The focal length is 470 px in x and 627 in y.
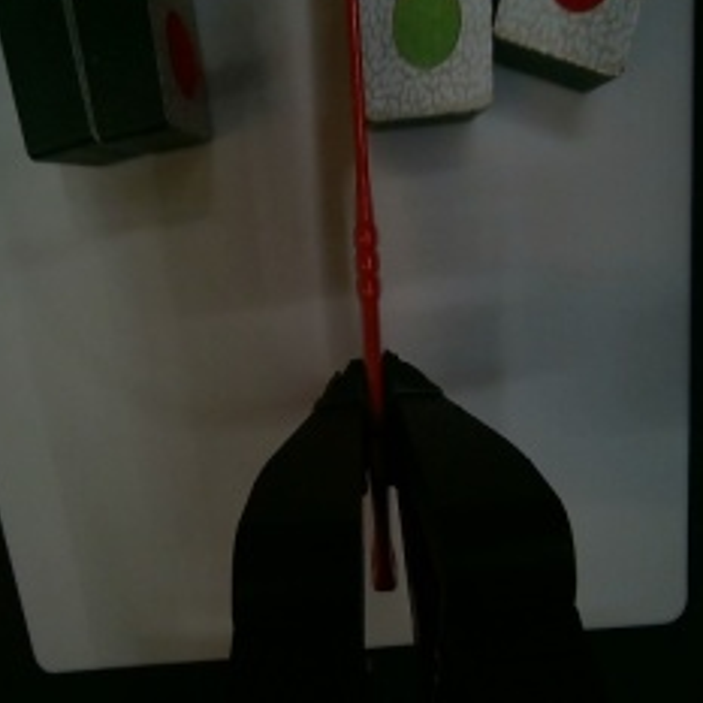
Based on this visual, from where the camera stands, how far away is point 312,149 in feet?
0.504

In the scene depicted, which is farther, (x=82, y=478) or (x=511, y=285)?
(x=82, y=478)

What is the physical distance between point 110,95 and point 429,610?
0.405 feet

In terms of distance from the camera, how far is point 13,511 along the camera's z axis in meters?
0.191

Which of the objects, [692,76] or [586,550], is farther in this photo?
[586,550]

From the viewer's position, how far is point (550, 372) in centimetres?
16.3

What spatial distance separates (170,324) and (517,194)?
124 mm

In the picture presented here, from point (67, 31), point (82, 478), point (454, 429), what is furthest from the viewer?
point (82, 478)

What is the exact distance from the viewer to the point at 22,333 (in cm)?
17.5

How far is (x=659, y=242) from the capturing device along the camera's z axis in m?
0.152

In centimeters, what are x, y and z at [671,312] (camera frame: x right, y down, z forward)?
(10.7, -1.0, 15.6)

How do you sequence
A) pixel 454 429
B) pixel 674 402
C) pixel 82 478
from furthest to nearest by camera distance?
pixel 82 478
pixel 674 402
pixel 454 429

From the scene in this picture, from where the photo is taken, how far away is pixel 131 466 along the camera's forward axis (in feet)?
0.599

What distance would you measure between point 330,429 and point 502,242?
0.285ft

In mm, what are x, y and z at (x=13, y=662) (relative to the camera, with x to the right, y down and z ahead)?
(-148, 102, 207)

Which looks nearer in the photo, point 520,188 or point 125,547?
point 520,188

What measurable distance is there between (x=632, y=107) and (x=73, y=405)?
0.209 metres

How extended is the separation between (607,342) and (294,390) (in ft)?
0.359

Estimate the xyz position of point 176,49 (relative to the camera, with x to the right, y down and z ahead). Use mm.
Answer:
(-49, -63, 131)

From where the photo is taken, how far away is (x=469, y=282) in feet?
0.521

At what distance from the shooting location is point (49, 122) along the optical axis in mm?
124

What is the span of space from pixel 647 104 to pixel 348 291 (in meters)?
0.103

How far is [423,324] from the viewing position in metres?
0.163
